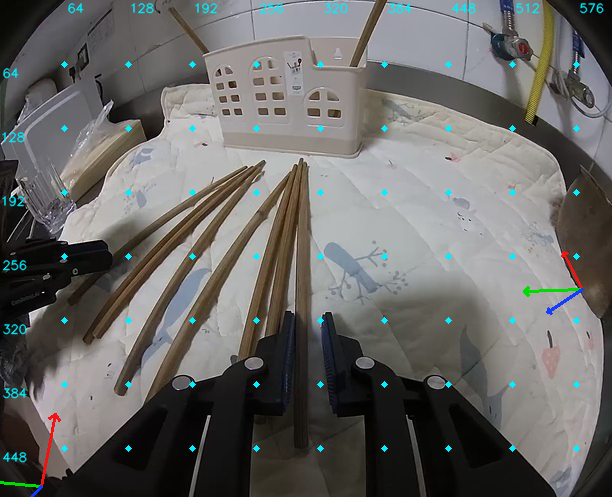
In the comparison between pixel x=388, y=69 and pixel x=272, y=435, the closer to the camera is pixel x=272, y=435.
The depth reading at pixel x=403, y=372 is 107 mm.
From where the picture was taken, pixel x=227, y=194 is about 214 mm away.
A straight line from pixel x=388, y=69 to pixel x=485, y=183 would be 202 mm long.
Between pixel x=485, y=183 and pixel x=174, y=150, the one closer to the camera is pixel x=485, y=183.
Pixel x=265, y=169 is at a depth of 241 mm.
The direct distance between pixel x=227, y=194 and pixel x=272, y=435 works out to 202 mm.
